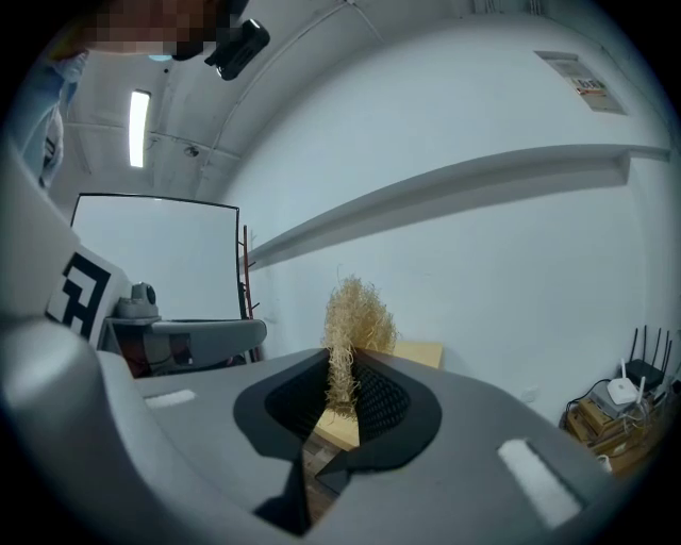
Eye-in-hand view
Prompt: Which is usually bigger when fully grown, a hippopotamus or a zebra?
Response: A hippopotamus

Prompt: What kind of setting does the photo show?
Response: It shows an indoor room with plain white walls.

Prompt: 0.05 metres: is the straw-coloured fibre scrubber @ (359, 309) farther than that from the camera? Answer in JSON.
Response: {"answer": true}

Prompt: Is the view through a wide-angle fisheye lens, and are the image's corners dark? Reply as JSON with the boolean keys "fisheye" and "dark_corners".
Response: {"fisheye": true, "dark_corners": true}

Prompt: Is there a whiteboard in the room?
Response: Yes, there is a large whiteboard in the background.

